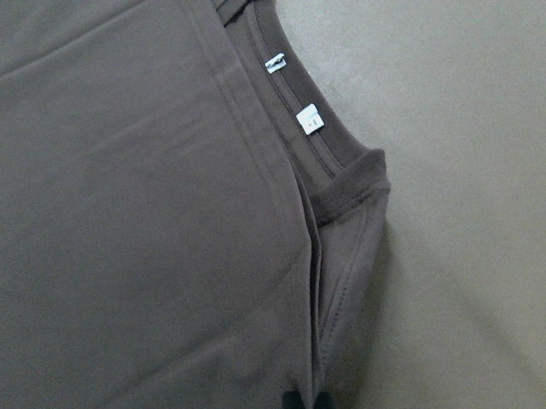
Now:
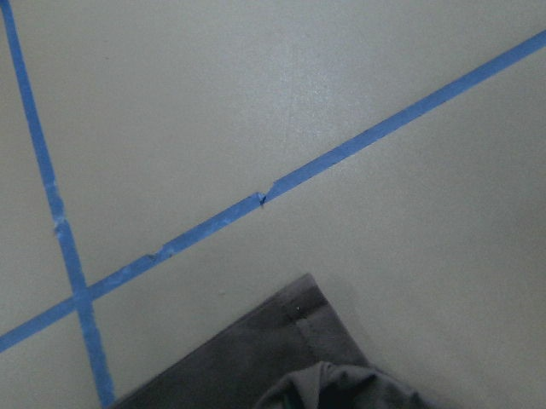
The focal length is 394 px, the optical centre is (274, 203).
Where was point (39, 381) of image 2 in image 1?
out of view
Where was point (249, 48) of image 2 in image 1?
out of view
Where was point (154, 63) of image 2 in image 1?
out of view
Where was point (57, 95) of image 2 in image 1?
out of view
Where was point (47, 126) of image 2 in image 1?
out of view
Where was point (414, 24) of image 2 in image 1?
out of view
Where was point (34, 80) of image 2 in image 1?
out of view
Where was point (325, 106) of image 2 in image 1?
out of view
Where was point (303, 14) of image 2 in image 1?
out of view
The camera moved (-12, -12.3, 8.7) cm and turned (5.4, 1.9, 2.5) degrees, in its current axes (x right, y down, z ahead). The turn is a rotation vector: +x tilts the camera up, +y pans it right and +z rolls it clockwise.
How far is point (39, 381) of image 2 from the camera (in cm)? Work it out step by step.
Match in image 1: out of view, so can't triangulate
Depth ≈ 22.8 cm
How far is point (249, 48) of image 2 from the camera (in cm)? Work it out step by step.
Match in image 1: out of view, so can't triangulate
Depth ≈ 30.3 cm
